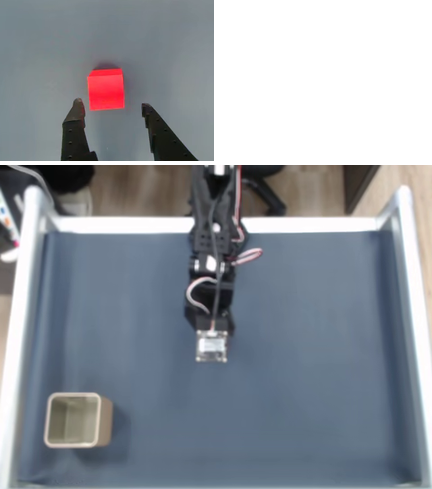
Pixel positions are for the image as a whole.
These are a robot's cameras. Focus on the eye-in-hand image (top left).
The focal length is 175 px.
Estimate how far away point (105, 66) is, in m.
0.184
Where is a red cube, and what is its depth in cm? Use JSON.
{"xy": [105, 89], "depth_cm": 15.2}
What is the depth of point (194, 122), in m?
0.198
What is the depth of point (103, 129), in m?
0.193
